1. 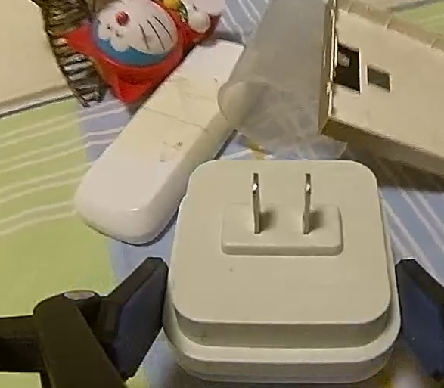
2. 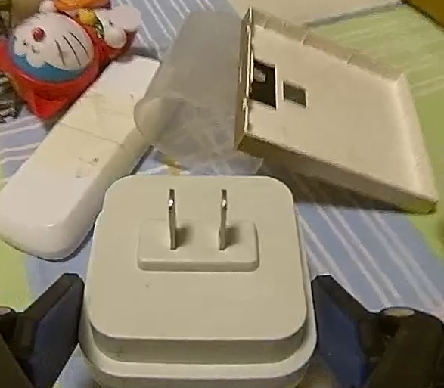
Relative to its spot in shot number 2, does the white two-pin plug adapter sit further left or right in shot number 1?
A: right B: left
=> A
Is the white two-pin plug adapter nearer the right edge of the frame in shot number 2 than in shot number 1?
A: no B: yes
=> A
